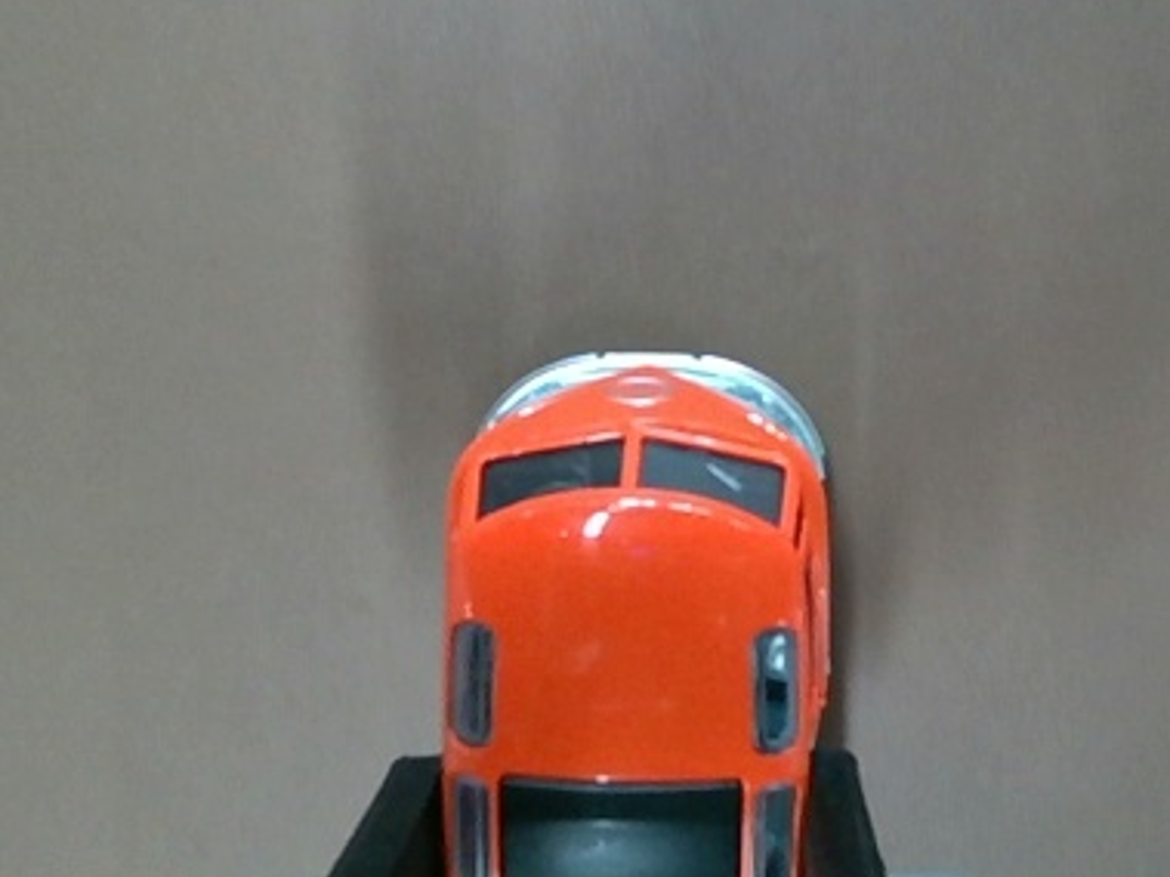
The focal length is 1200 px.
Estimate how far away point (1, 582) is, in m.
0.19
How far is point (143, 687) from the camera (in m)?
0.19
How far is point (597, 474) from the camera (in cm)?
13.9
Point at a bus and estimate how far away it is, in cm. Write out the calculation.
Pixel: (640, 492)
Opposite edges: (446, 722), (819, 722)
Span in pixels = 819 - 446 = 373 px
Real span ≈ 4.4 cm
Distance = focal length × real span / span in pixels = 1200 × 4.4 / 373 = 14.2 cm
